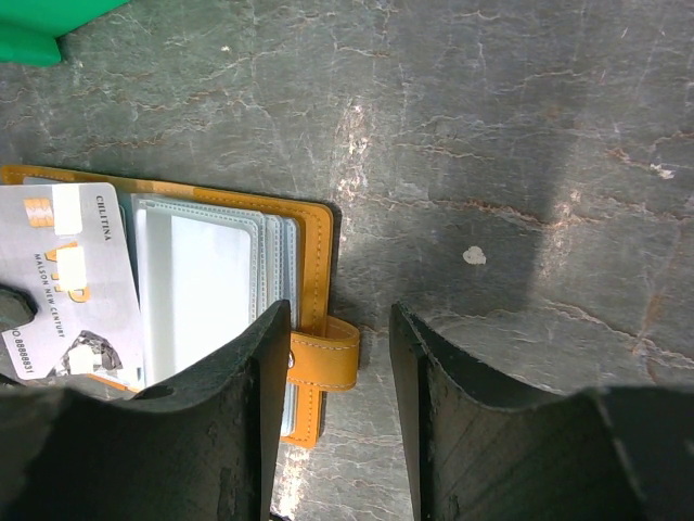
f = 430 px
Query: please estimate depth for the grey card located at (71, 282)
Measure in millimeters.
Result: 171mm
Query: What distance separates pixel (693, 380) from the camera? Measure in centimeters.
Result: 12.7cm
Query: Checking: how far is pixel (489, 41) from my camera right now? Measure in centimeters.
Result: 12.2cm
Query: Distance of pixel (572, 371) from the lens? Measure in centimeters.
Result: 13.8cm
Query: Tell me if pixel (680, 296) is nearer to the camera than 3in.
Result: no
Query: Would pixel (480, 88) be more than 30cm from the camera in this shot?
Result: no
